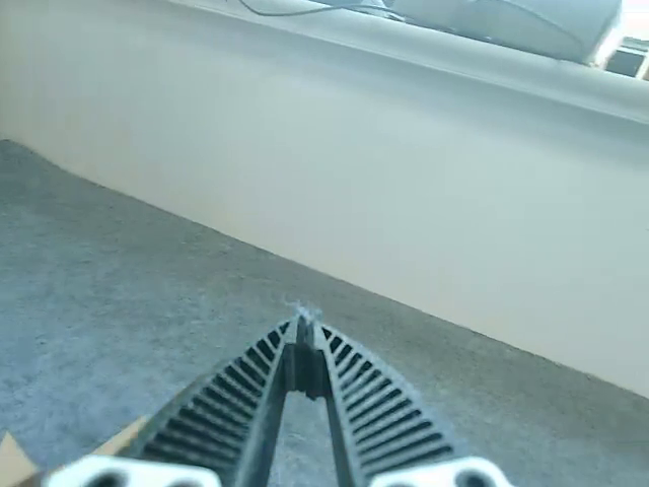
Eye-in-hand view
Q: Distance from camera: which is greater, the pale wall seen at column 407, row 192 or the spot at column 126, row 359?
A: the pale wall seen at column 407, row 192
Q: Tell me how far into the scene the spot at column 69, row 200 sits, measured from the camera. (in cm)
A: 55.5 centimeters
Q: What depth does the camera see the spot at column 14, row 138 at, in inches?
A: 26.0 inches
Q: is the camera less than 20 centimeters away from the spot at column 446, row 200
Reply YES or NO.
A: NO
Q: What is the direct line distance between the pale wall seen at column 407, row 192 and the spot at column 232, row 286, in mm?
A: 205 millimeters
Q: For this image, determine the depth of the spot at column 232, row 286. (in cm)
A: 46.7 centimeters
